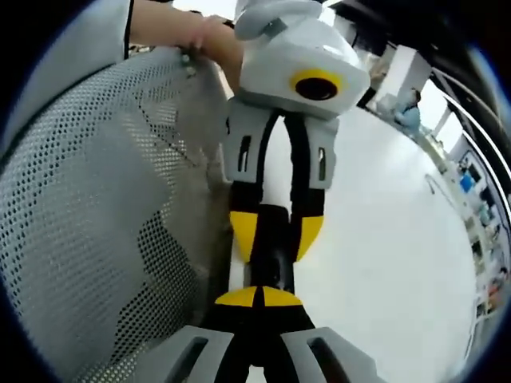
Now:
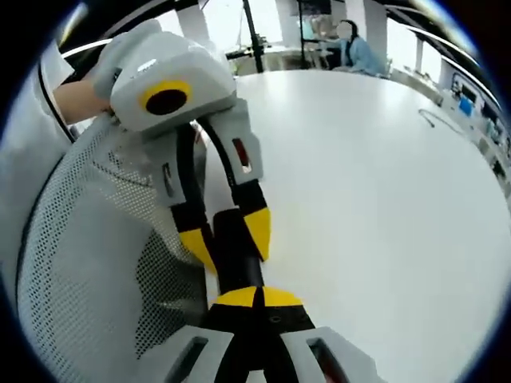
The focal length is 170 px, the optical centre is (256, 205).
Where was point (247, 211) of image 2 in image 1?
[306, 213]
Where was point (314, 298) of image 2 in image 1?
[323, 304]
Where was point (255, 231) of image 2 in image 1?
[304, 234]
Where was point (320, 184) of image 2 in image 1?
[342, 209]
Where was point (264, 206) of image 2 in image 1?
[321, 214]
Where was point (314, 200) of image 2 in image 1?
[336, 221]
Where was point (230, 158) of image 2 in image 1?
[311, 162]
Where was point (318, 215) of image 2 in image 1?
[337, 234]
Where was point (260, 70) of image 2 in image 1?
hidden
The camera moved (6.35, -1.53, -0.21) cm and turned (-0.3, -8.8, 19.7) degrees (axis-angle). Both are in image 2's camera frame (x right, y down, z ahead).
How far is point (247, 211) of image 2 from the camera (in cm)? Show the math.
In image 1: (306, 213)
Lens distortion: small
Without the rotation = (306, 213) rotated by (0.3, 8.8, -19.7) degrees = (335, 190)
Shift in x = 335 − 247 = 88 px
Pixels from centre = 335 − 256 = 79 px
Depth = (focal length × move right − pixels from centre × move ahead) ÷ shift = (170 × 6.35 − 79 × (-0.21)) ÷ 88 = (1079.5 − (-16.59)) ÷ 88 = 1096.09 ÷ 88 = 12.5 cm
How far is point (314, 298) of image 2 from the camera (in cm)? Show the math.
In image 1: (323, 304)
Lens distortion: too large to triangulate
Estimated depth ≈ 12.5 cm
